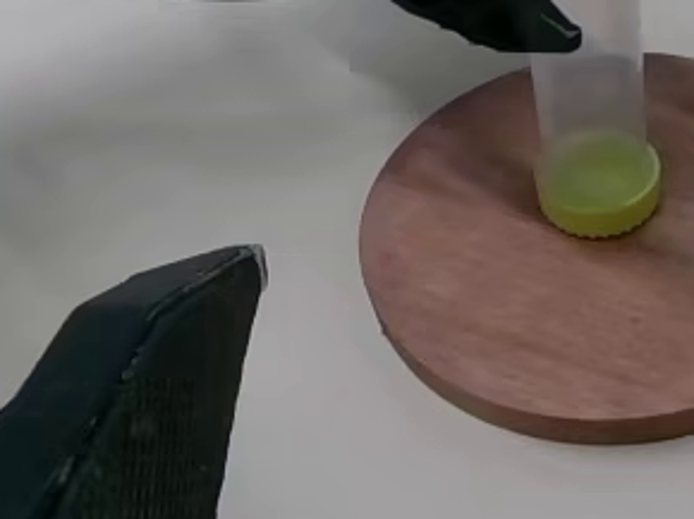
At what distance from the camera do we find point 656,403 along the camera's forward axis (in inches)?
8.45

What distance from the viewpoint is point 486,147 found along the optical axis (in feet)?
0.940

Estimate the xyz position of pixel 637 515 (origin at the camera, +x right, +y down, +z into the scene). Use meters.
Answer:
(0.065, 0.058, 0.210)

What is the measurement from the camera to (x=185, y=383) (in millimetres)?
83

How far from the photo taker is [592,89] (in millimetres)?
228

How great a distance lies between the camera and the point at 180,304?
0.082m

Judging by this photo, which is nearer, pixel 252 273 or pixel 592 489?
pixel 252 273

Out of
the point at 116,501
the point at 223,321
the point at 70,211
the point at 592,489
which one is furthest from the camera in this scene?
the point at 70,211

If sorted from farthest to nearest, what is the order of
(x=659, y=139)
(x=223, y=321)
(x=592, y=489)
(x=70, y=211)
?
(x=70, y=211) > (x=659, y=139) > (x=592, y=489) > (x=223, y=321)

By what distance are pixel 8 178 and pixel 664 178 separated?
231mm

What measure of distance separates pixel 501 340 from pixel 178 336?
16.6 cm

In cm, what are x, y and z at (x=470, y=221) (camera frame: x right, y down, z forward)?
(3.5, -1.1, 26.8)

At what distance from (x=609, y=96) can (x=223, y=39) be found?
0.643 feet

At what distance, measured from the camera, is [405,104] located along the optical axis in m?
0.327

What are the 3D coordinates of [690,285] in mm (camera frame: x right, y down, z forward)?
(88, 7, 234)

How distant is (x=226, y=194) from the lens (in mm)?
319

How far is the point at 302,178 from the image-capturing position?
315 mm

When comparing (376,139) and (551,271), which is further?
(376,139)

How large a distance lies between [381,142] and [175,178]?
0.071m

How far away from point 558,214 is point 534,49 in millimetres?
56

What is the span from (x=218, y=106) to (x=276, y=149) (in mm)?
39

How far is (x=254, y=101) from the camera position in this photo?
0.349 meters

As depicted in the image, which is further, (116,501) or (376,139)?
(376,139)
